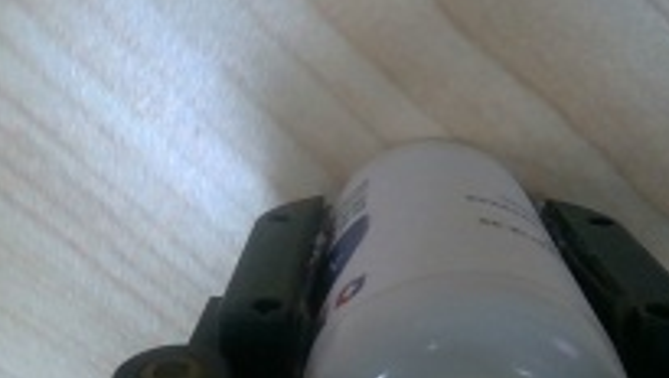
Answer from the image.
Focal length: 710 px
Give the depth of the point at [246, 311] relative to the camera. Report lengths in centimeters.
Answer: 7.4 cm
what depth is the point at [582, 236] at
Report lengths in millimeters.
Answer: 89 mm
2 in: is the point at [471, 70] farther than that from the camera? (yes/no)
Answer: yes
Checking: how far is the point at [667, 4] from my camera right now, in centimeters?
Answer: 9.6 cm
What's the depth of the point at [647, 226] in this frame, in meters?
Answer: 0.107 m
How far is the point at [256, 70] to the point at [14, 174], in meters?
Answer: 0.041 m
